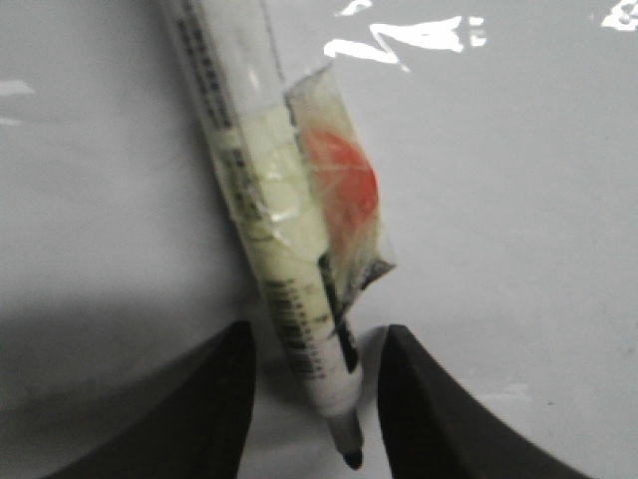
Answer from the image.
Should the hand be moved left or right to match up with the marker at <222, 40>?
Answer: The side of the gripper that the marker at <222, 40> is on is the left.
